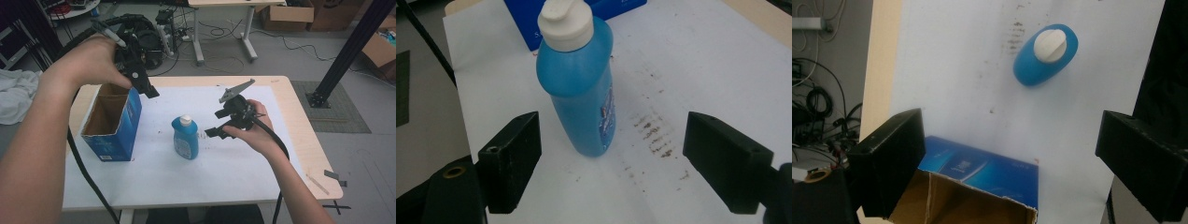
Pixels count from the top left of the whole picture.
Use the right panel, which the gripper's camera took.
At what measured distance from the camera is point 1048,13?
38.0cm

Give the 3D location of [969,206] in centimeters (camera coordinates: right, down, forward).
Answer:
(-3.9, 18.2, 38.8)

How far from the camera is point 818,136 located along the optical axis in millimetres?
1289

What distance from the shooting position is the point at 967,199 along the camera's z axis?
408 millimetres

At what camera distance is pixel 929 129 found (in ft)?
1.502

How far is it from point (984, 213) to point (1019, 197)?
14.4 cm

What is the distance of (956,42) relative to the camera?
42.5 centimetres

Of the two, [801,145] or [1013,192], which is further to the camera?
[801,145]

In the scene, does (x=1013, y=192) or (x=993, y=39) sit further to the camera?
(x=993, y=39)

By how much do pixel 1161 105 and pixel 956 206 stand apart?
18.88 inches

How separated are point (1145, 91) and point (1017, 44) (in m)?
0.324

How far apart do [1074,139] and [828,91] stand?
152.2 centimetres

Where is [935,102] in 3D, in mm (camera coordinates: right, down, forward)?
(-121, -22, 448)

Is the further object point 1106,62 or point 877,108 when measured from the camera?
point 877,108

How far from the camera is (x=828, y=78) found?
1289mm

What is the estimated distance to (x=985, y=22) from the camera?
1.337 feet

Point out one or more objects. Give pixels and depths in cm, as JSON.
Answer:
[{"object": "box", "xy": [979, 187], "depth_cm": 27.3}, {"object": "bottle", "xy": [1044, 58], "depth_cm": 21.2}]

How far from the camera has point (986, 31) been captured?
1.341 feet
